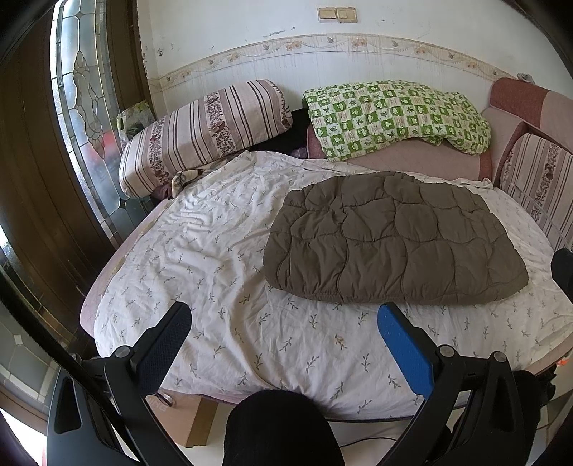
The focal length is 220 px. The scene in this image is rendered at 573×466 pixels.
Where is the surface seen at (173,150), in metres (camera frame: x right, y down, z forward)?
(-0.428, -0.343, 0.718)

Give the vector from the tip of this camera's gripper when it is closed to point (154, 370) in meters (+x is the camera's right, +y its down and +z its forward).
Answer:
(-0.052, 0.017, -0.065)

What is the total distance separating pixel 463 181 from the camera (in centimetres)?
63.9

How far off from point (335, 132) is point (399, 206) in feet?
1.443

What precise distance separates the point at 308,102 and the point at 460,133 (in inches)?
22.76

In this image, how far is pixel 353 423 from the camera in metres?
0.244

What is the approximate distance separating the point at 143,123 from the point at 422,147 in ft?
4.269

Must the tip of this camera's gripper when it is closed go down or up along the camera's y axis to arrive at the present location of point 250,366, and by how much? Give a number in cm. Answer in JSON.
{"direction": "down", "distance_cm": 14.6}

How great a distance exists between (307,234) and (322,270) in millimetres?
75

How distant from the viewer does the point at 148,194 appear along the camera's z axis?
2.705 ft

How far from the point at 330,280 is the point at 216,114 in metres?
0.757

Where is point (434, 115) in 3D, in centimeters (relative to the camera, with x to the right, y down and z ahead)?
(50.5, -41.9, 53.0)

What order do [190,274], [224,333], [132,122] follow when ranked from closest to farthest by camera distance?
[224,333], [190,274], [132,122]

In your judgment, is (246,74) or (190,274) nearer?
(190,274)

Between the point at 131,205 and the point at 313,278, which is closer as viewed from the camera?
the point at 313,278

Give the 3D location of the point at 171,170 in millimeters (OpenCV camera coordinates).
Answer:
(-453, -275, 761)

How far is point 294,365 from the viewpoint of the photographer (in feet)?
0.905

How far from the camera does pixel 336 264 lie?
32.6cm

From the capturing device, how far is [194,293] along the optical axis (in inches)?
15.37

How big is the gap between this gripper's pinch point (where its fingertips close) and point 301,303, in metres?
0.239

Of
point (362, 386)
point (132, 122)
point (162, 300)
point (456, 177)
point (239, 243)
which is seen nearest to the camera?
point (362, 386)

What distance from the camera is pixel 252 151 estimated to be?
0.832 metres

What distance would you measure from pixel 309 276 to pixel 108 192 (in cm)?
103.8

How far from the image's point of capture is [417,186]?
423 mm

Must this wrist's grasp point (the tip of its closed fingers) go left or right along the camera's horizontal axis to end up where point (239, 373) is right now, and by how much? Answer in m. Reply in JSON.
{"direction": "left", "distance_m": 0.065}

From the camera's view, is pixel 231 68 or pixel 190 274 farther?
pixel 231 68

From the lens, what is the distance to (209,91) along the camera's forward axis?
36.72 inches
